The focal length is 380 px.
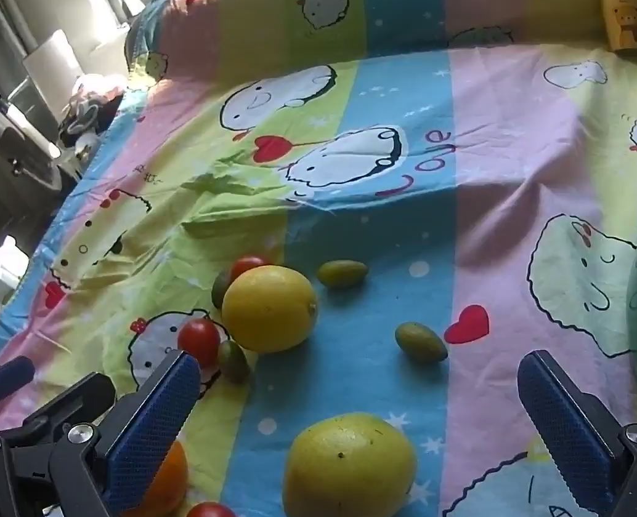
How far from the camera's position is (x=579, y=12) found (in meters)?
0.352

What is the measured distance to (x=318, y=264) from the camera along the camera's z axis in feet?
0.876

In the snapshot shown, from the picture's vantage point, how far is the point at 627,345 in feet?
0.490

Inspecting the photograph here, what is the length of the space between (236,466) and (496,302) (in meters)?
0.179

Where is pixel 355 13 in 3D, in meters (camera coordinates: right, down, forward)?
(0.047, -0.363, 0.479)

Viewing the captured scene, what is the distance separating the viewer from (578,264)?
0.176m

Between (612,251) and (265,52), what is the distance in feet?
1.790

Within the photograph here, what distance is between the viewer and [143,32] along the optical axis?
562 mm

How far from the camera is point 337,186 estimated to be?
283 mm

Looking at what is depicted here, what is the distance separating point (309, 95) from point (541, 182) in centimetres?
30.6

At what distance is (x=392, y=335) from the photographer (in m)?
0.221

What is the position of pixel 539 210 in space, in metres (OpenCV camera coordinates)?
(0.136, -0.029, 0.206)

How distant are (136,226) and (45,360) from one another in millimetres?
169

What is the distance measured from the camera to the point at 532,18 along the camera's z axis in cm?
38.8

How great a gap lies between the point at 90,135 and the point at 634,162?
87.2 centimetres

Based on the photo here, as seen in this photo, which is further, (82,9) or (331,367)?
(82,9)

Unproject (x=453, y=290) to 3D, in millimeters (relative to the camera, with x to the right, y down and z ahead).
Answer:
(83, 20, 224)

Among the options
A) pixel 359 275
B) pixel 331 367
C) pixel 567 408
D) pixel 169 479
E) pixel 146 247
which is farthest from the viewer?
pixel 146 247

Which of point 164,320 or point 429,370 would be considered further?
point 164,320

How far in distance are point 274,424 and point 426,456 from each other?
8.8 centimetres

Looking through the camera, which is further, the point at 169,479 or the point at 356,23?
the point at 356,23

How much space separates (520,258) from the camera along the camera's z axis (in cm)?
20.3

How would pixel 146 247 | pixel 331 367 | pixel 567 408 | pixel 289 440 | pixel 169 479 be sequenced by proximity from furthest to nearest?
pixel 146 247 → pixel 331 367 → pixel 289 440 → pixel 169 479 → pixel 567 408
